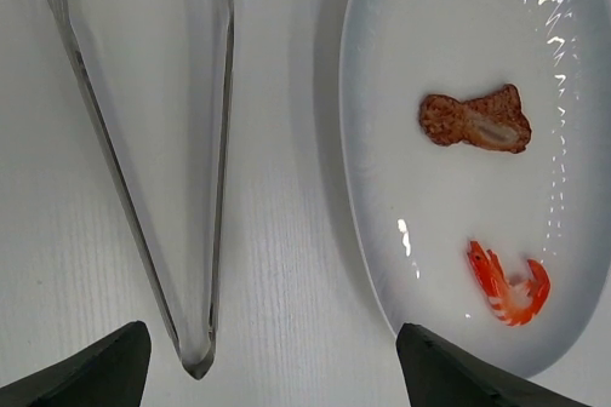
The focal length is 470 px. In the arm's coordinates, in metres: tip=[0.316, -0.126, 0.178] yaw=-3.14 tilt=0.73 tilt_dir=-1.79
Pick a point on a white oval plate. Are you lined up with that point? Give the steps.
White oval plate: pixel (460, 39)
Going straight down, the gripper lands at: (229, 263)
Offset right in the picture: about 0.148 m
Offset up in the picture: about 0.148 m
Picture right, in the arm's axes = (cos(yaw), sin(yaw)) = (cos(-3.14), sin(-3.14)) = (-1.000, -0.002)
Picture up, in the arm's axes = (-sin(yaw), cos(yaw)) = (0.002, -1.000)
Move = offset right * picture right + offset up * picture up = 0.148 * (-1.000, -0.002) + 0.148 * (0.002, -1.000) = (-0.148, -0.148) m
Goal = tip + move = (0.316, -0.126) + (-0.148, -0.148) = (0.168, -0.274) m
Distance to move = sqrt((-0.148)^2 + (-0.148)^2) = 0.209 m
Lined up (within 0.02 m)? 0.209 >= 0.02, so no
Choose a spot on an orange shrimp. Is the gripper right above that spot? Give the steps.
Orange shrimp: pixel (517, 301)
Going straight down, the gripper lands at: (229, 263)
Offset right in the picture: about 0.205 m
Offset up in the picture: about -0.027 m
Picture right, in the arm's axes = (cos(yaw), sin(yaw)) = (cos(-3.14), sin(-3.14)) = (-1.000, -0.002)
Picture up, in the arm's axes = (-sin(yaw), cos(yaw)) = (0.002, -1.000)
Move = offset right * picture right + offset up * picture up = 0.205 * (-1.000, -0.002) + (-0.027) * (0.002, -1.000) = (-0.205, 0.027) m
Goal = tip + move = (0.316, -0.126) + (-0.205, 0.027) = (0.111, -0.099) m
Distance to move = sqrt((-0.205)^2 + 0.027^2) = 0.207 m
Lined up (within 0.02 m)? 0.207 >= 0.02, so no
